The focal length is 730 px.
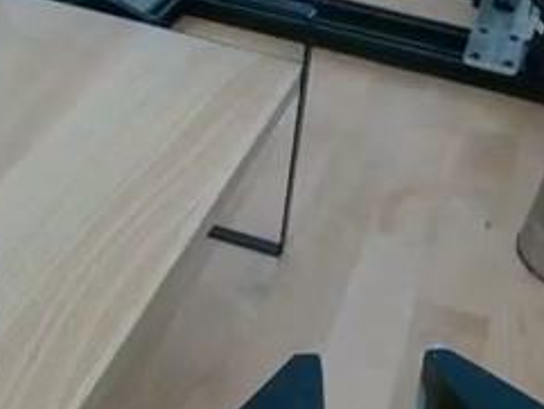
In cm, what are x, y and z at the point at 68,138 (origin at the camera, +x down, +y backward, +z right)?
(-3.0, -34.4, -9.4)

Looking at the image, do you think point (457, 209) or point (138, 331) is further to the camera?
point (457, 209)

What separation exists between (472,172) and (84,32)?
326 mm

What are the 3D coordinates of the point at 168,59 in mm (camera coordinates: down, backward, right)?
(-77, -402, -56)

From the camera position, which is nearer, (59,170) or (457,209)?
(59,170)

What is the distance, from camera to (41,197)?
312 millimetres

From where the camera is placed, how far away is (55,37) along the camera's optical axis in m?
0.412

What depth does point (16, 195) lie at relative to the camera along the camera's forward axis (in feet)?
1.024

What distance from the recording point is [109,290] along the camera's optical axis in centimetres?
27.6

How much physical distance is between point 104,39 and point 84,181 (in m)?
0.123

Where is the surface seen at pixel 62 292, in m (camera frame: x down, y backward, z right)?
(0.033, -0.274, -0.078)

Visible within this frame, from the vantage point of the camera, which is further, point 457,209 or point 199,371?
point 457,209

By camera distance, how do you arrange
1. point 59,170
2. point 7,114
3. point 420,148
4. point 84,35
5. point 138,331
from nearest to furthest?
point 138,331, point 59,170, point 7,114, point 84,35, point 420,148

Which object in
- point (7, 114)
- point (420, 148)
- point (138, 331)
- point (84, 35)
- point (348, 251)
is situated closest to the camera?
point (138, 331)

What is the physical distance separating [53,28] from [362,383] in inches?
10.60

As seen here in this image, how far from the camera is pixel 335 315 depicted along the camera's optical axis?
46.7 cm

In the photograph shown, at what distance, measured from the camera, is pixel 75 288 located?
0.906ft

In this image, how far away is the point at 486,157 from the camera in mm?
607

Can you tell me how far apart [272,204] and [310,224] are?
0.034 m

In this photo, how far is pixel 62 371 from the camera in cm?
24.8

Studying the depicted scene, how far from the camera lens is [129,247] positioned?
29.4 centimetres

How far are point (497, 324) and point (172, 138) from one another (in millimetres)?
253

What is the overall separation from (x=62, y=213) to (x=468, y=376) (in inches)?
9.52
